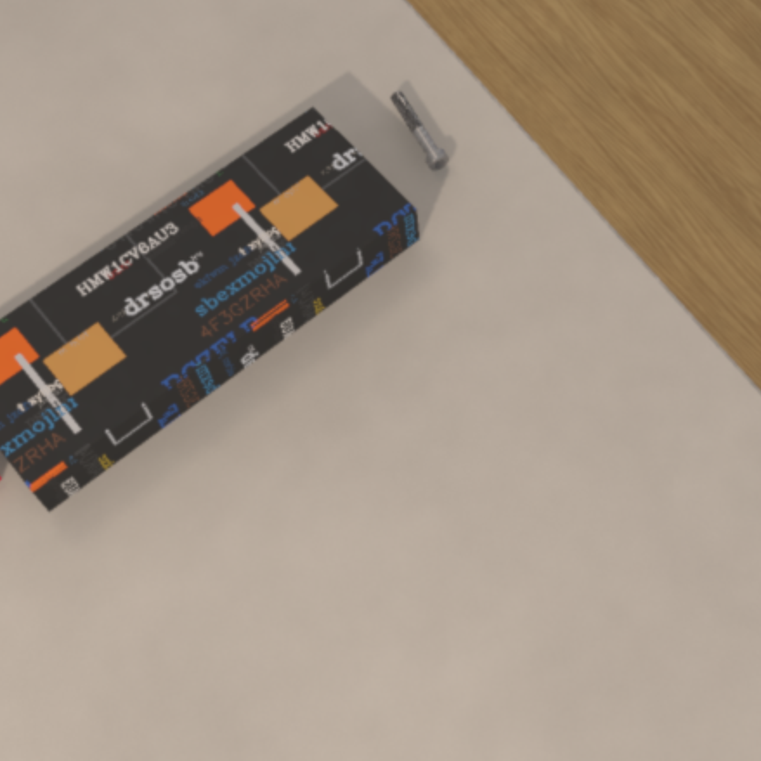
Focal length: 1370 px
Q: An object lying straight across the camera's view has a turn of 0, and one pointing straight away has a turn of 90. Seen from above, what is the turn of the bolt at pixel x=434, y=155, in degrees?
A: 64
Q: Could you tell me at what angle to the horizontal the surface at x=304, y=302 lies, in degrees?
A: 89
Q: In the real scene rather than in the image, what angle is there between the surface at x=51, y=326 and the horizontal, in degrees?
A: 0
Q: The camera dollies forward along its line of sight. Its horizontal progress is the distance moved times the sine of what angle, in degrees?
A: 26
